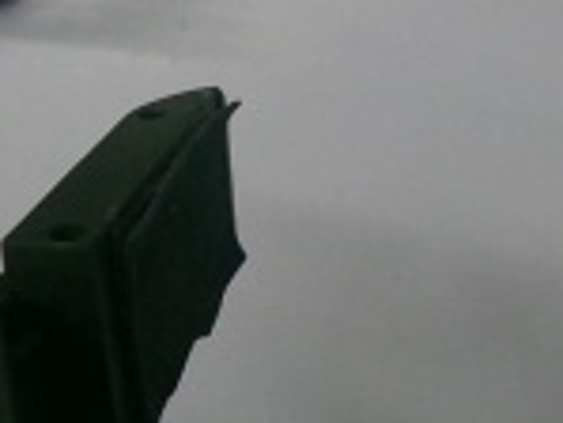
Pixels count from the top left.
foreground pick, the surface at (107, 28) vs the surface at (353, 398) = surface at (353, 398)
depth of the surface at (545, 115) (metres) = 0.147
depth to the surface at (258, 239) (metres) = 0.151
